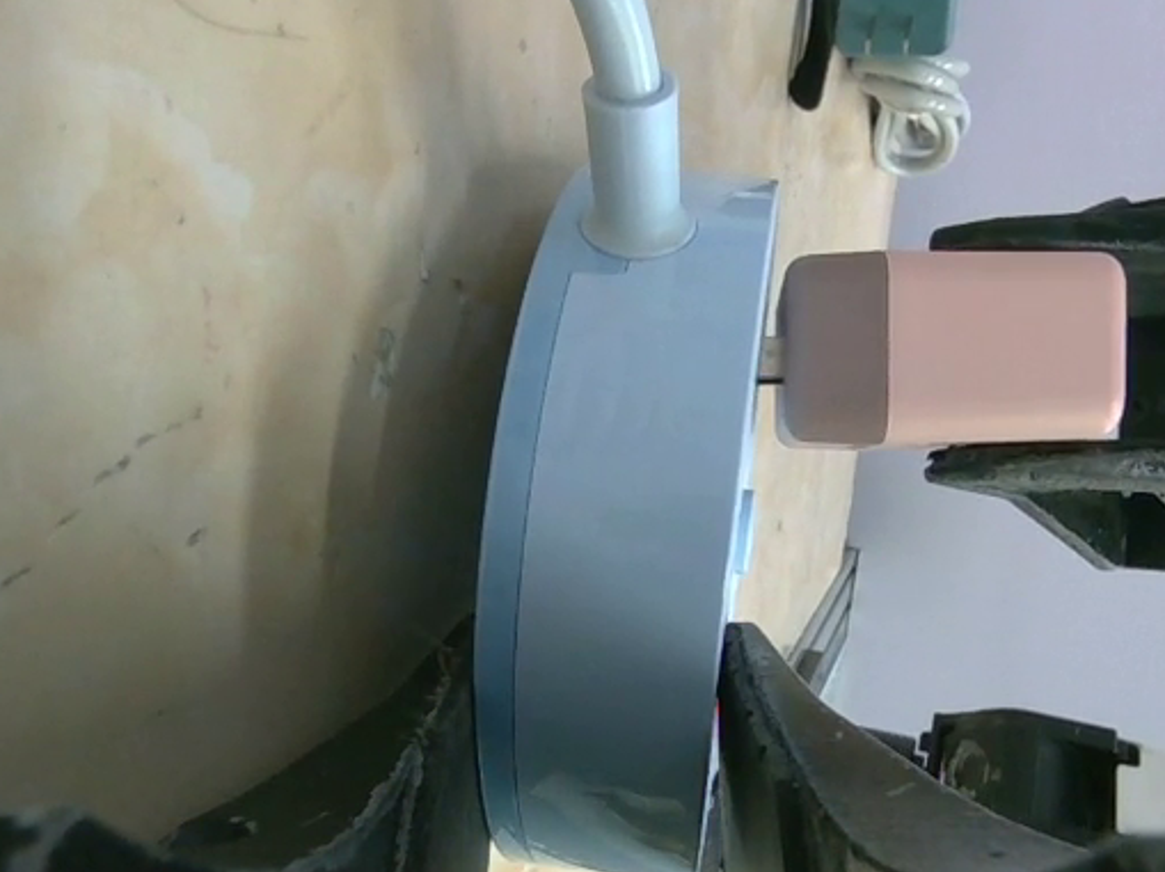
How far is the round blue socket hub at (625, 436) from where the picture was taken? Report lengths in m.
0.110
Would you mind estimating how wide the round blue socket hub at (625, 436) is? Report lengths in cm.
2.9
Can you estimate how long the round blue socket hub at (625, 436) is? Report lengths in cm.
7.8
